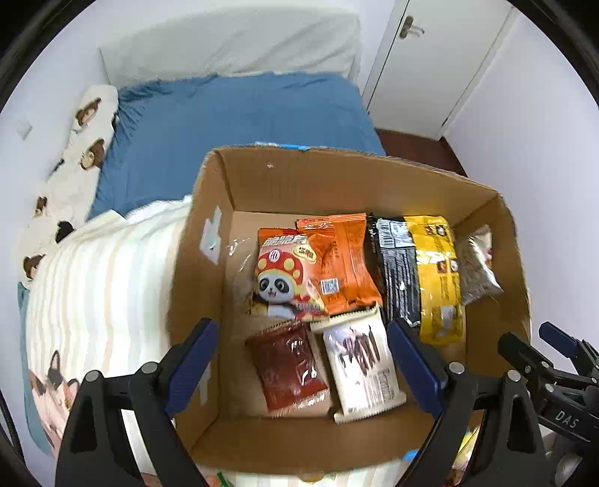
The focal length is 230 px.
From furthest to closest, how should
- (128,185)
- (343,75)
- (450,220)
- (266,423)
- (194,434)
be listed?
(343,75)
(128,185)
(450,220)
(266,423)
(194,434)

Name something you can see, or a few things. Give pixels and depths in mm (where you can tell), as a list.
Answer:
- red packet (292, 367): 207 mm
- bear-print pillow (67, 176)
- panda snack bag (285, 277): 200 mm
- blue sheet (232, 120): 801 mm
- orange bag (344, 262): 228 mm
- grey-white packet (477, 266): 200 mm

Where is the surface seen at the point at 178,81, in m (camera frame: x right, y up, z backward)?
(-0.684, 0.992, -0.879)

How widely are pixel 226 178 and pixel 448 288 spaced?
10.09 inches

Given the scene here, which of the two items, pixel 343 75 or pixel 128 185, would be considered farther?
pixel 343 75

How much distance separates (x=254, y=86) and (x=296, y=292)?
3.788 feet

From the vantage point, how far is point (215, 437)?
13.7cm

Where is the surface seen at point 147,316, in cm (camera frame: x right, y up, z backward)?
(-17.1, -6.8, -21.3)

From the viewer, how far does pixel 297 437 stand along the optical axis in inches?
5.99

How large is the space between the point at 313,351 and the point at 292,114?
921 mm

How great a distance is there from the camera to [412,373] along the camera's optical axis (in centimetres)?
7.5

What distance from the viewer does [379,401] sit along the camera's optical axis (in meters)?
0.188

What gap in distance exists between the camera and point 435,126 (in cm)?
153.1

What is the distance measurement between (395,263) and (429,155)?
1883 mm

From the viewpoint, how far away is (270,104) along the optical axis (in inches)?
33.57

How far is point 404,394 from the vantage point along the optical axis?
0.636 feet

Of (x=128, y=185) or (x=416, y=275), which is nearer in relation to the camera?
(x=416, y=275)

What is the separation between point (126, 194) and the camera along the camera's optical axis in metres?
0.636
